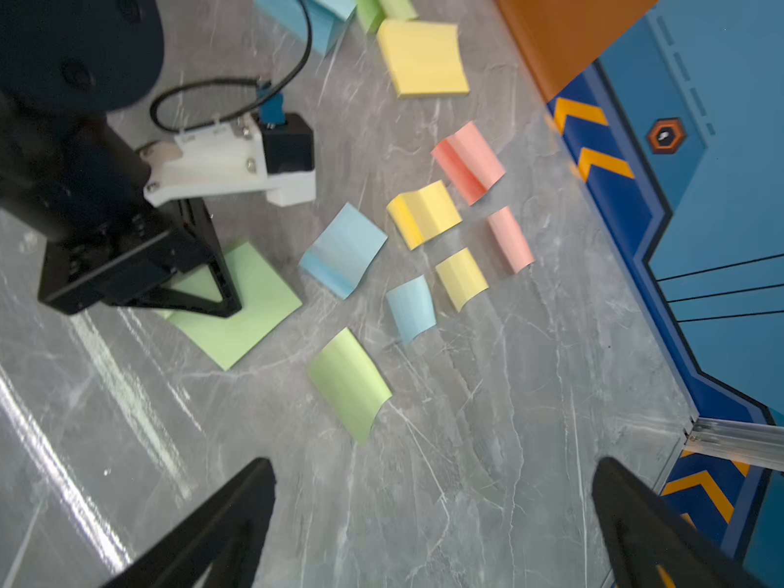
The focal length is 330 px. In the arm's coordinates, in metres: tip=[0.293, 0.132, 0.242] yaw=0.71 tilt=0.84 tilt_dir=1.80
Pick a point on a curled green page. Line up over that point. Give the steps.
Curled green page: at (351, 387)
Where the gripper would land: (318, 409)
Offset right in the image ≈ 0.028 m
Offset up in the image ≈ 0.017 m
Image right, in the arm's axes = (cos(yaw), sin(yaw)) = (cos(0.71), sin(0.71)) = (0.758, 0.652)
Image up, in the arm's axes = (-sin(yaw), cos(yaw)) = (-0.652, 0.758)
Move = offset right · image right + offset up · image up = 0.028 · (0.758, 0.652) + 0.017 · (-0.652, 0.758) = (0.010, 0.031) m
Goal = tip + move = (0.293, 0.132) + (0.010, 0.031) = (0.303, 0.163) m
Length of the move = √(0.010² + 0.031²) = 0.033 m
Lined up already (within 0.02 m)? 0.033 ≥ 0.02, so no
